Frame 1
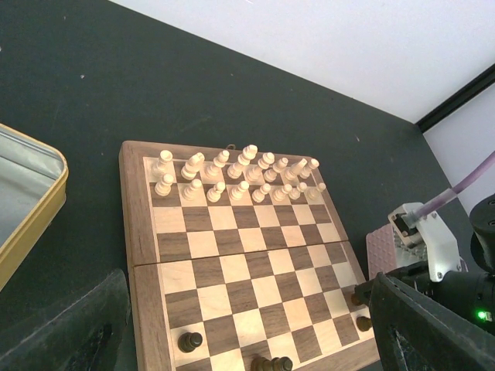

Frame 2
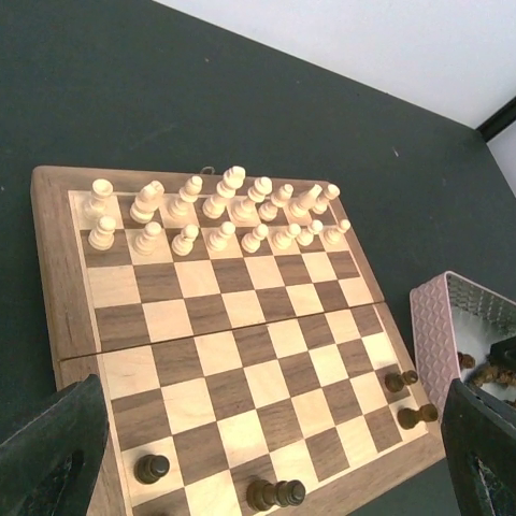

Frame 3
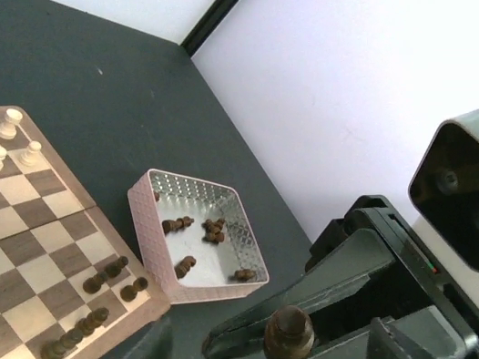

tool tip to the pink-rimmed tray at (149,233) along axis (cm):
31.2
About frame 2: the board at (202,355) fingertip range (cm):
20.2
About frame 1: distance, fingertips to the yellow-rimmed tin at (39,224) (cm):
23.1
